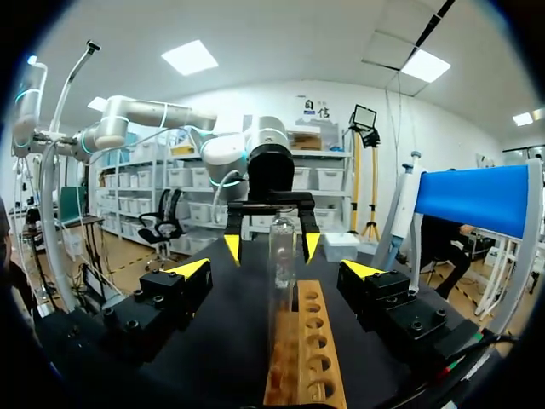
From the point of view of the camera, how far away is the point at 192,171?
2.080 meters

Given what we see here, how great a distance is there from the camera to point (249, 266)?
1.657 ft

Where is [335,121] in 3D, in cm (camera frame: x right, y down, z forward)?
(82.1, -107.7, 224.2)

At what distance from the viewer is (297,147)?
6.130ft

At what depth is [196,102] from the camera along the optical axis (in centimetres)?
251.2

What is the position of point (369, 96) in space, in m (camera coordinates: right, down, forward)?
(1.415, -1.552, 2.141)

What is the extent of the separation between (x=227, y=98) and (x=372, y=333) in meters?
3.006

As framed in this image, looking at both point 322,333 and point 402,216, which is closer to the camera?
point 322,333

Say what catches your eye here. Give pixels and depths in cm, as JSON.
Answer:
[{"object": "tube", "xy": [281, 256], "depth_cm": 12.3}]

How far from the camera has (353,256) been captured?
52.3 cm

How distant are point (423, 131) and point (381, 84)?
102.0cm

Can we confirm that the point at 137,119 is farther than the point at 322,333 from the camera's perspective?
Yes

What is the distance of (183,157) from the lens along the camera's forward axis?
2039 millimetres

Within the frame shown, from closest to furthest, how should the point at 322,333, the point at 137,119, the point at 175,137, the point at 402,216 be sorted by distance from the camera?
the point at 322,333
the point at 402,216
the point at 137,119
the point at 175,137

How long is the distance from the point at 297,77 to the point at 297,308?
2.804 m

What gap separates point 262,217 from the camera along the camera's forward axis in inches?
76.20

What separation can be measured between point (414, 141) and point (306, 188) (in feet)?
6.543

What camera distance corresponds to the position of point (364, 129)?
1593 mm
